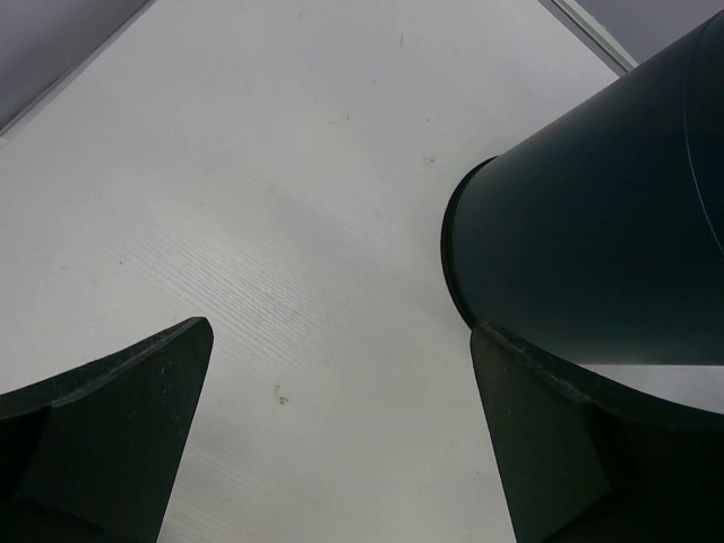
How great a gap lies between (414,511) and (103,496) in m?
0.342

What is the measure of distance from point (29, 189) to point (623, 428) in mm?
396

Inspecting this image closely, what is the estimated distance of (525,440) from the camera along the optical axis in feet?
0.346

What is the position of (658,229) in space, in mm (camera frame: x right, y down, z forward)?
(160, -26, 232)

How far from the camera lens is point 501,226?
0.352m

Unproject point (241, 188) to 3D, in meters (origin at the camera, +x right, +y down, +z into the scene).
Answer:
(-0.099, -0.077, 0.378)

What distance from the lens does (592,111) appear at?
288 millimetres

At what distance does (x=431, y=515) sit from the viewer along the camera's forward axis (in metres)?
0.379

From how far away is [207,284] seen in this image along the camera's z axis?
1.163 ft

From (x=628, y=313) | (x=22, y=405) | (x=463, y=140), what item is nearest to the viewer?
(x=22, y=405)

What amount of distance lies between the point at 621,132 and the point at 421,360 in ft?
0.777

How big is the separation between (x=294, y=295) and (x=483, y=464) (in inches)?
9.12

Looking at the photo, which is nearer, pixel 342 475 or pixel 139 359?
pixel 139 359

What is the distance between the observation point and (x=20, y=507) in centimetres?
6.6

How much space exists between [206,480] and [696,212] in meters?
0.352

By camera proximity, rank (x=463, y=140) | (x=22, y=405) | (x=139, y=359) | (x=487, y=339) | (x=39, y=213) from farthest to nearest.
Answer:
(x=463, y=140), (x=39, y=213), (x=487, y=339), (x=139, y=359), (x=22, y=405)

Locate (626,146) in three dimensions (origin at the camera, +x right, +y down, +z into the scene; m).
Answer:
(0.153, -0.075, 0.249)

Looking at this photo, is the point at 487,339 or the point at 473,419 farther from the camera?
the point at 473,419

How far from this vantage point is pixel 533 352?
4.42 inches

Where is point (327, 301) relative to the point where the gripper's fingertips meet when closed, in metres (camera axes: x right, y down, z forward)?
(-0.020, 0.003, 0.234)

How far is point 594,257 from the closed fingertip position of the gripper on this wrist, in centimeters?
19.9

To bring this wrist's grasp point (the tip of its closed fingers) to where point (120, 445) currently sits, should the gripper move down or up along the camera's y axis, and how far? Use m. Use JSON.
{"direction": "down", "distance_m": 0.018}

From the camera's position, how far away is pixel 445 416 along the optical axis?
1.310 ft

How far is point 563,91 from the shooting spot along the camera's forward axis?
525 millimetres

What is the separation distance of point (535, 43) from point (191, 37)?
15.44 inches

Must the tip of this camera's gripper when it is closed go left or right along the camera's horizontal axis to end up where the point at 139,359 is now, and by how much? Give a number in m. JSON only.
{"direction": "left", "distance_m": 0.045}

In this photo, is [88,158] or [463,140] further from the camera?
[463,140]
